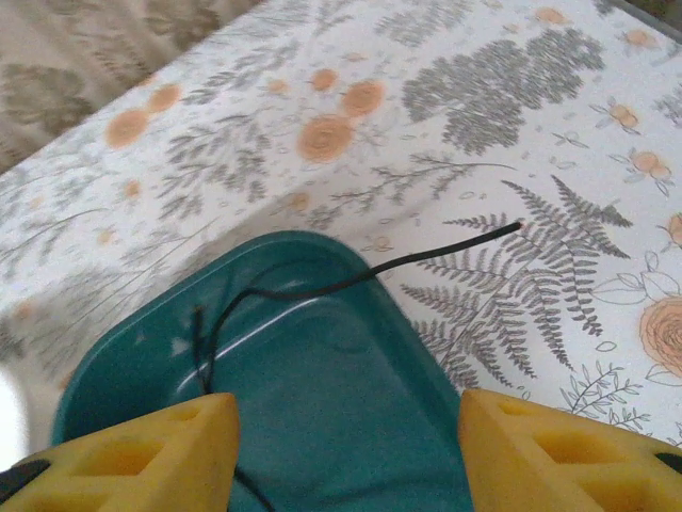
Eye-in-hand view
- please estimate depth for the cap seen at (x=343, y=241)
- Not in view
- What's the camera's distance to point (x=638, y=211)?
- ~22.4 centimeters
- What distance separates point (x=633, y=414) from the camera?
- ~19.0 centimeters
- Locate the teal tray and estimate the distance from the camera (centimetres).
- (x=353, y=373), 22.2 centimeters
